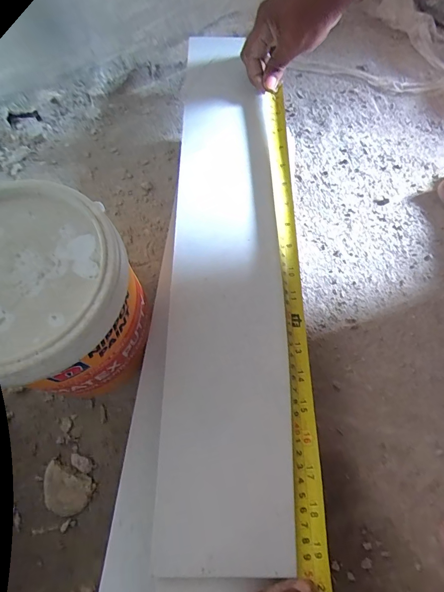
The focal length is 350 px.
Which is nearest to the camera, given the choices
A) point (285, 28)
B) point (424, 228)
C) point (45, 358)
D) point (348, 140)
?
point (45, 358)

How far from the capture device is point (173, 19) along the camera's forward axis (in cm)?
46.8

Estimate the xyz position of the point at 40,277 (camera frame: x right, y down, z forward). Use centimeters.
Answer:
(-12.8, -1.3, 24.6)

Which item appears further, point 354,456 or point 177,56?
point 177,56

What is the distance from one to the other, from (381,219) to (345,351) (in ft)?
0.60

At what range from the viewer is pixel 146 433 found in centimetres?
32.5

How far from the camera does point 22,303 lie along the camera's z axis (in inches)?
9.33

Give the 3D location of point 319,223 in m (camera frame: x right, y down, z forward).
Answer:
(0.125, -0.093, 0.448)

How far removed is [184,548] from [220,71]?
1.674 feet

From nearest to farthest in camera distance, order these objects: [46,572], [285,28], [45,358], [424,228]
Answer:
1. [45,358]
2. [46,572]
3. [285,28]
4. [424,228]

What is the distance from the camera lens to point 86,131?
20.29 inches

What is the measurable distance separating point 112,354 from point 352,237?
1.051 feet

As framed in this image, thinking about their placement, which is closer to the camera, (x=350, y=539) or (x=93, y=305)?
(x=93, y=305)

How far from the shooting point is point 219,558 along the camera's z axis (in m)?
0.26

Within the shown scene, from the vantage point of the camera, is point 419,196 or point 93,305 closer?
point 93,305

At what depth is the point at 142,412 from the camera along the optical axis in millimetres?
333

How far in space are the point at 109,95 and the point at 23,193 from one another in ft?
1.13

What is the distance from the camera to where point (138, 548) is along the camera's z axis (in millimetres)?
286

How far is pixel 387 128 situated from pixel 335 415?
41.7 cm

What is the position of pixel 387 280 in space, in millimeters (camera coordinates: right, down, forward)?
(198, -19, 416)

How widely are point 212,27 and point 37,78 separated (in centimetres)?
25.9

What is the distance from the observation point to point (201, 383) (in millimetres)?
305

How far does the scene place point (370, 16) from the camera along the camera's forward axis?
57.0 cm
